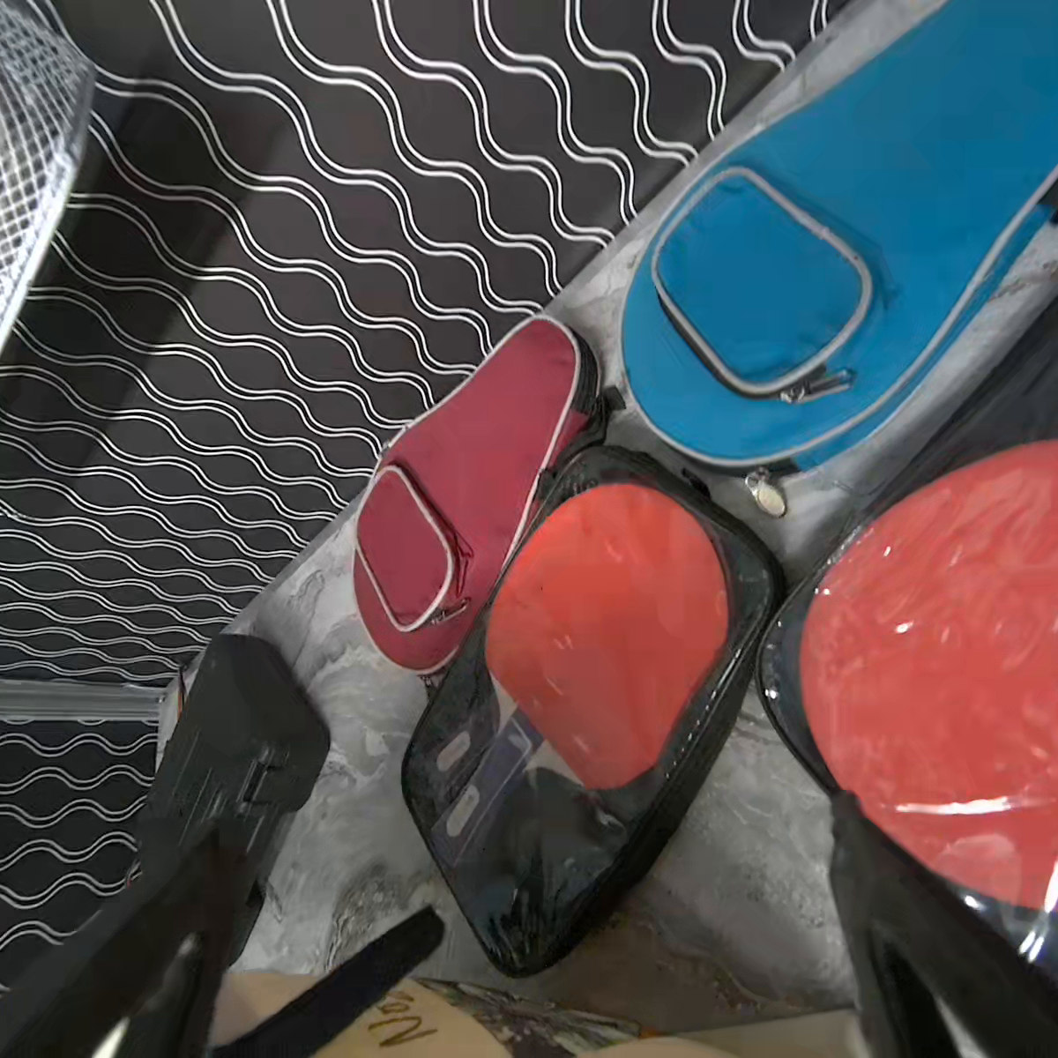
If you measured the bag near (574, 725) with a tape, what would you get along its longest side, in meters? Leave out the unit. 0.293
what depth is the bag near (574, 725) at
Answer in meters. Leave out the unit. 0.358
